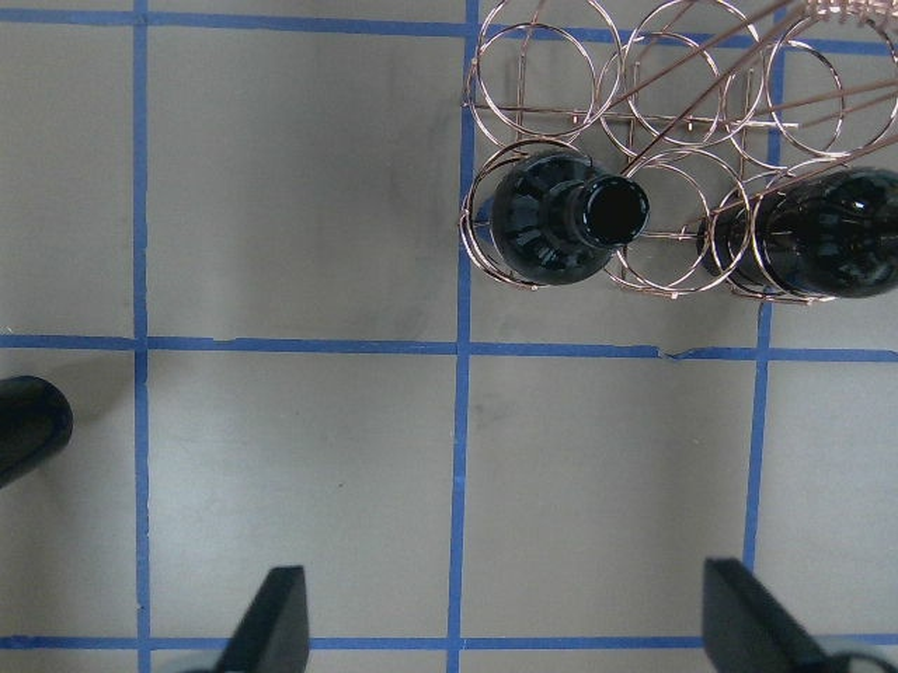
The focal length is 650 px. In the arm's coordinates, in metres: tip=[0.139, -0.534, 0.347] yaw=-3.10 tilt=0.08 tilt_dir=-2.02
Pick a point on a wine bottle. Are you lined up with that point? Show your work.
Wine bottle: pixel (35, 412)
Going straight down, the gripper lands at: (453, 400)
Gap right in the picture ≈ -0.292 m
Gap up in the picture ≈ 0.002 m
Picture right, in the arm's axes = (cos(yaw), sin(yaw)) = (cos(-3.10), sin(-3.10)) = (-0.999, -0.042)
Picture up, in the arm's axes = (-sin(yaw), cos(yaw)) = (0.042, -0.999)
Move = gap right × picture right + gap up × picture up = -0.292 × (-0.999, -0.042) + 0.002 × (0.042, -0.999) = (0.292, 0.010) m
Target = tip + move = (0.139, -0.534) + (0.292, 0.010) = (0.431, -0.524) m
Distance to move = √(0.292² + 0.010²) = 0.292 m
Lined up (within 0.02 m)? 0.292 ≥ 0.02, so no
